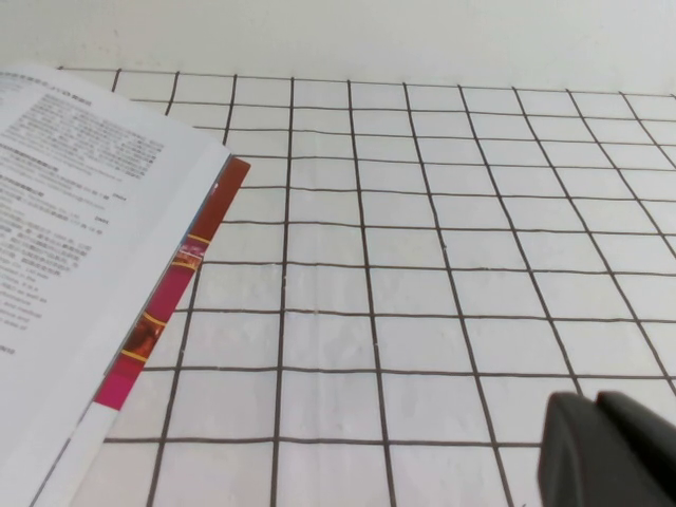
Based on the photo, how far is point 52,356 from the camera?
0.288m

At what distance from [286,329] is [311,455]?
2.96 inches

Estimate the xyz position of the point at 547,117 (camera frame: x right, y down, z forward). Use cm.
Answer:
(17.9, -12.7, 53.2)

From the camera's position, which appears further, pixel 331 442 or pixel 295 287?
pixel 295 287

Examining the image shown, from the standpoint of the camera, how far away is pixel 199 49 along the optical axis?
54.1 cm

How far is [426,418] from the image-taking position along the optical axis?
0.947 ft

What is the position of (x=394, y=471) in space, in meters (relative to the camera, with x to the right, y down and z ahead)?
(0.026, 0.084, 0.267)

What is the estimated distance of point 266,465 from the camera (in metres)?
0.264

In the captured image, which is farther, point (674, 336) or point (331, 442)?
point (674, 336)

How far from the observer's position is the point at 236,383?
295 millimetres

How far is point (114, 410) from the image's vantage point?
10.88 inches

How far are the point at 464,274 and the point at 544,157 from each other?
16.4cm

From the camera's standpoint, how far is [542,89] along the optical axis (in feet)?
1.862

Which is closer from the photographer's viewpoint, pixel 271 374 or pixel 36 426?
pixel 36 426

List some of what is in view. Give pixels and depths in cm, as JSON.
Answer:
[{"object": "book", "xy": [85, 210], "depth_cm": 37.6}]

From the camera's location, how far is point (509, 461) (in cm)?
27.5

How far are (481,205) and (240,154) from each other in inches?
6.77

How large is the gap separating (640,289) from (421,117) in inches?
8.89
